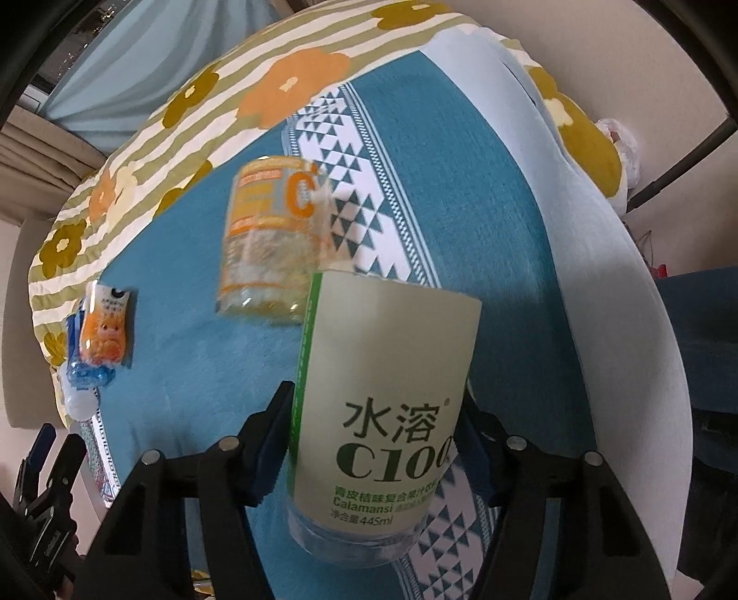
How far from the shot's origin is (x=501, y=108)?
0.13 meters

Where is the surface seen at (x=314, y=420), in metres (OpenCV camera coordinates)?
(-0.016, 0.031, 0.080)

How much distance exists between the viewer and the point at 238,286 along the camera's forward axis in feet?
0.38

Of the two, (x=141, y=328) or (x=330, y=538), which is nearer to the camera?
(x=330, y=538)

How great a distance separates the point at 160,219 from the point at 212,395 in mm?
205

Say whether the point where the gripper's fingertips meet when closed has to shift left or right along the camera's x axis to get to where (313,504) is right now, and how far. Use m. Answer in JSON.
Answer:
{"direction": "left", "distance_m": 0.020}

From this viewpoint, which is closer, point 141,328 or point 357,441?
point 357,441

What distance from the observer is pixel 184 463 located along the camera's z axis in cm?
6.5

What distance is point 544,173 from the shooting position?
0.10m

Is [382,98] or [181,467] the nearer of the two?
[181,467]

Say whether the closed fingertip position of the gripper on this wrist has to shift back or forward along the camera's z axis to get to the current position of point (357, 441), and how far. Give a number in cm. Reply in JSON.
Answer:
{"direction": "back", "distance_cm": 5.5}

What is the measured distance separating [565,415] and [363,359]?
0.12 metres

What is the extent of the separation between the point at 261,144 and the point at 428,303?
0.735 ft

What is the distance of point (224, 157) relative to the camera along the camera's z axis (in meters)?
0.46

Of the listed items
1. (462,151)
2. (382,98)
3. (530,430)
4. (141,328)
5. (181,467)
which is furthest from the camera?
(141,328)

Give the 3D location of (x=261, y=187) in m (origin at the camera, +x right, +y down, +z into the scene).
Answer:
(-0.051, -0.061, 0.118)

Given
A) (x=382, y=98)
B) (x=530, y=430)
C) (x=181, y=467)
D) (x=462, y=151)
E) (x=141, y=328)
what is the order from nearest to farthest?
1. (x=181, y=467)
2. (x=530, y=430)
3. (x=462, y=151)
4. (x=382, y=98)
5. (x=141, y=328)

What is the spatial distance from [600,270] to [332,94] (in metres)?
0.25

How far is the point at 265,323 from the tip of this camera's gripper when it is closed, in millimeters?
87

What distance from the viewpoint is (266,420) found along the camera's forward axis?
0.09m

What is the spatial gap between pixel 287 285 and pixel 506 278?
10.9cm

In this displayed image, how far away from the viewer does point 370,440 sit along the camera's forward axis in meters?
0.07

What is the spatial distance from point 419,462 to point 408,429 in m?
0.01

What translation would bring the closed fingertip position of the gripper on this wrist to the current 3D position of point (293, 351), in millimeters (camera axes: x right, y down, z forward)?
(-47, -15, 37)

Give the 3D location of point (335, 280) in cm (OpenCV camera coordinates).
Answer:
(-1.0, -1.0, 8.0)

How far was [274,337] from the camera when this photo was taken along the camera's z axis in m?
0.17

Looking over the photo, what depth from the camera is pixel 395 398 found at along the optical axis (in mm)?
74
